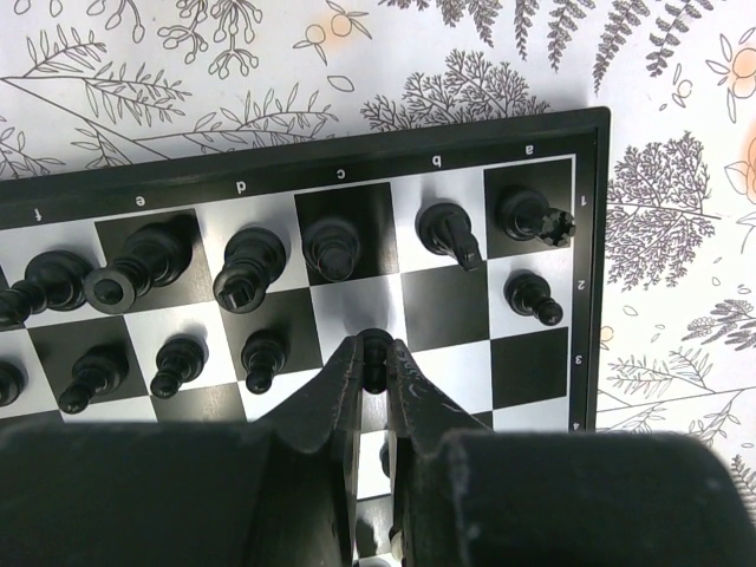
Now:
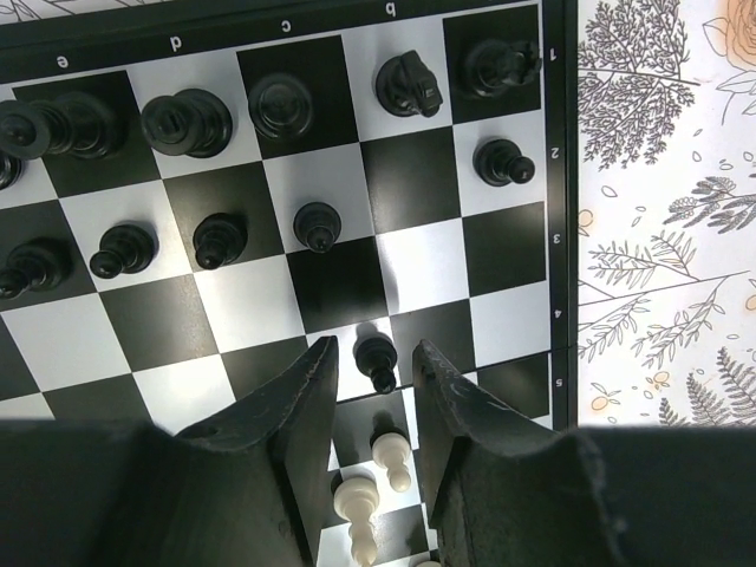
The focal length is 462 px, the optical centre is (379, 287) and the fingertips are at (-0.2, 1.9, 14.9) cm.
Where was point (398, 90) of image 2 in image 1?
[440, 240]
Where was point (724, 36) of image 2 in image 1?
[745, 177]
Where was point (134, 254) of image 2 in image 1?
[187, 368]
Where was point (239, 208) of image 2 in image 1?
[284, 327]
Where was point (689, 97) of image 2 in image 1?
[710, 229]
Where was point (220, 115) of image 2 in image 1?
[275, 251]
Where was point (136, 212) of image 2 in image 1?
[190, 327]
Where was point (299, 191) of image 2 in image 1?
[341, 314]
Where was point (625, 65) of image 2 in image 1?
[650, 200]
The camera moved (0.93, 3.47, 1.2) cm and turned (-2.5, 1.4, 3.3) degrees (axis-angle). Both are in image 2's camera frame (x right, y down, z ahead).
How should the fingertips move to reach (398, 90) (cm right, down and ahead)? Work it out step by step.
In image 1: (440, 240)
Lens distortion: small
Corrected for the turn = (440, 240) rotated by (2.5, -1.4, -3.3) degrees = (425, 217)
Parallax in y = 217 - 90 = 127 px
Pixels from centre = 217 - 287 = -70 px
Depth = (focal length × move down - pixels from centre × move ahead) / parallax = (462 × 3.47 - (-70) × 1.2) / 127 = (1603.14 - (-84)) / 127 = 1687.14 / 127 = 13.3 cm
Right of the camera = (x - centre x) × depth / focal length = (398 - 379) × 13.3 / 462 = 0.5 cm
Down from the camera = (y - centre y) × depth / focal length = (90 - 287) × 13.3 / 462 = -5.7 cm
From the fingertips = (right, down, depth) - fingertips = (0.5, -5.7, 13.3) - (-0.2, 1.9, 14.9) = (0.7, -7.6, -1.6) cm
Between the fingers? no
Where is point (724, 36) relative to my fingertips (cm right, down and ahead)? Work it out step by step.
In image 1: (745, 177)
Lens distortion: small
Corrected for the turn = (745, 177) rotated by (2.5, -1.4, -3.3) degrees = (724, 137)
Parallax in y = 137 - 36 = 101 px
Pixels from centre = 137 - 287 = -150 px
Depth = (focal length × move down - pixels from centre × move ahead) / parallax = (462 × 3.47 - (-150) × 1.2) / 101 = (1603.14 - (-180)) / 101 = 1783.14 / 101 = 17.7 cm
Right of the camera ≈ 13.4 cm
Down from the camera ≈ -9.8 cm
From the fingertips = (right, down, depth) - fingertips = (13.4, -9.8, 17.7) - (-0.2, 1.9, 14.9) = (13.6, -11.7, 2.8) cm
Between the fingers? no
